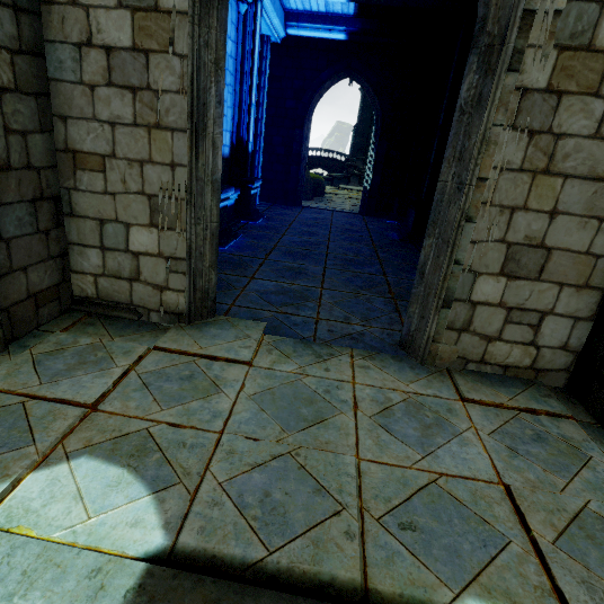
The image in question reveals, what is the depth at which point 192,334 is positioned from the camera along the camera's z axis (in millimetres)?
4143

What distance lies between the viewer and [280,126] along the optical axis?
44.2 feet

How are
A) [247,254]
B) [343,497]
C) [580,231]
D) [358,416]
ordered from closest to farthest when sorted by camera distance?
[343,497]
[358,416]
[580,231]
[247,254]

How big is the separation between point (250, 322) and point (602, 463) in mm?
3628

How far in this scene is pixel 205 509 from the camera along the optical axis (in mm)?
2243

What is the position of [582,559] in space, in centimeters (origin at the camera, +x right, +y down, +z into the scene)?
(168, 154, 229)

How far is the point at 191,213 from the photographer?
3.83 metres

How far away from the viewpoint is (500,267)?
3.73 meters

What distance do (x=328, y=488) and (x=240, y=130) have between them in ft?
31.1

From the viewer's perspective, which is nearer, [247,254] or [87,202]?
[87,202]

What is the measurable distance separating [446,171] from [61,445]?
4.09 metres

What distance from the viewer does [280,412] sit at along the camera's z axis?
125 inches

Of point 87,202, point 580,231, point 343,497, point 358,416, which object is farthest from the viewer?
point 87,202

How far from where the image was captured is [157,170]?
3.68m

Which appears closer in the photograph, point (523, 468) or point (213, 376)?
point (523, 468)

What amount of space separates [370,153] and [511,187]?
1122 centimetres

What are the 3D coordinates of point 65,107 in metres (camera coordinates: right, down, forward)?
(-2.42, -1.99, 3.53)

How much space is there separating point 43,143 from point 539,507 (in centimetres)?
529

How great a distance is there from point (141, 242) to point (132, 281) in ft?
1.63

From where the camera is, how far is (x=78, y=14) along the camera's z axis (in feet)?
10.5

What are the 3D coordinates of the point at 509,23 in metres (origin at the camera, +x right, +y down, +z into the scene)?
(1.75, -2.35, 2.97)

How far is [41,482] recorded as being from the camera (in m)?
2.30

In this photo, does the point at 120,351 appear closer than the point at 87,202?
Yes
